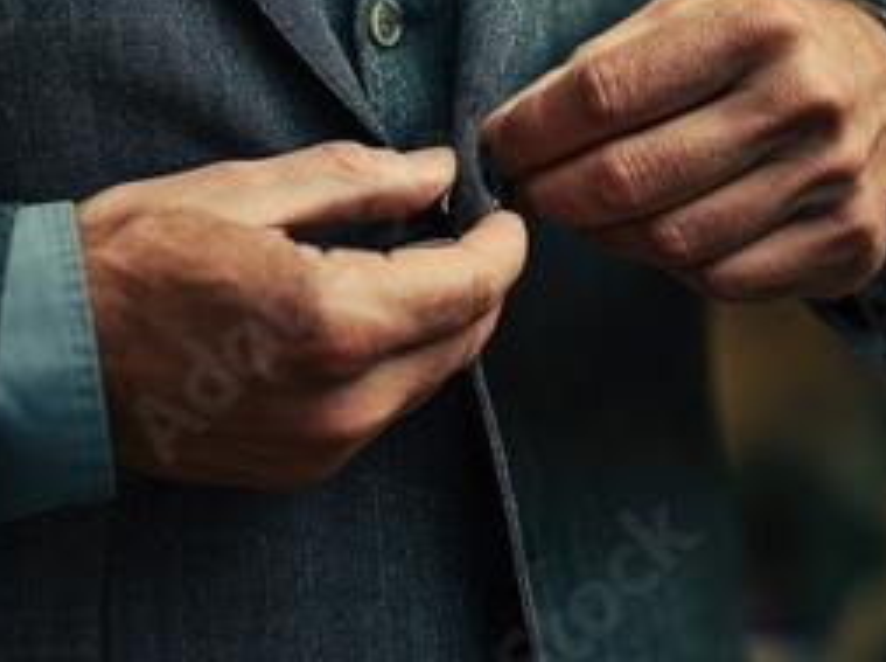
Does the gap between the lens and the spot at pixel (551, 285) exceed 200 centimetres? No
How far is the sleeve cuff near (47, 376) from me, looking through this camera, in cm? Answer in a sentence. It's roughly 90.8 centimetres from the lens.
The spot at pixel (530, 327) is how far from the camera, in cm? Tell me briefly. 107.0 centimetres from the camera.
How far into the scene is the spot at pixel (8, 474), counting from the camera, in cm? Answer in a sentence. That's 91.4 centimetres.
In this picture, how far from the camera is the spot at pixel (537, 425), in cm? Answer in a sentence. I'd estimate 107.9 centimetres.
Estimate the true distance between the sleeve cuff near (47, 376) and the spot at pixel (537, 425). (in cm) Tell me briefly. approx 22.7 centimetres
